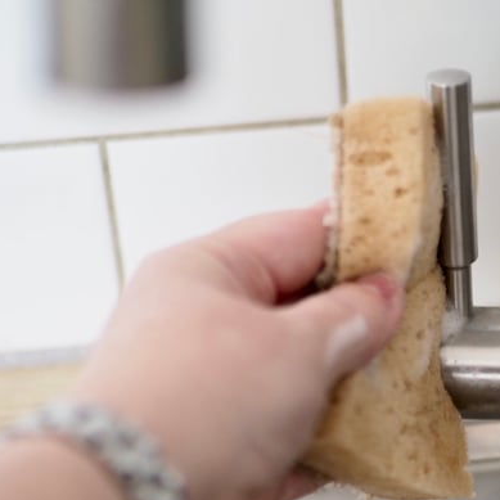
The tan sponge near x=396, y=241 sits 52.8 cm from the camera.
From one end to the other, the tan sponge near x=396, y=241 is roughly 12.2 cm.
